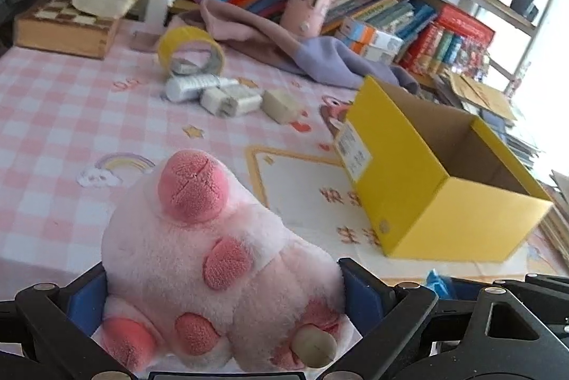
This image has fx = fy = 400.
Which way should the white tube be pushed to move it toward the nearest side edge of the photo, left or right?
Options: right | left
left
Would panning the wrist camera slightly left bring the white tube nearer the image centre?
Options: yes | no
yes
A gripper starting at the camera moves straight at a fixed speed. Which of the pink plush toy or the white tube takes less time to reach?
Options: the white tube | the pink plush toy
the pink plush toy
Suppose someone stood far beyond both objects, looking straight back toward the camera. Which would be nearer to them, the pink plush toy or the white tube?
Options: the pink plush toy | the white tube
the white tube
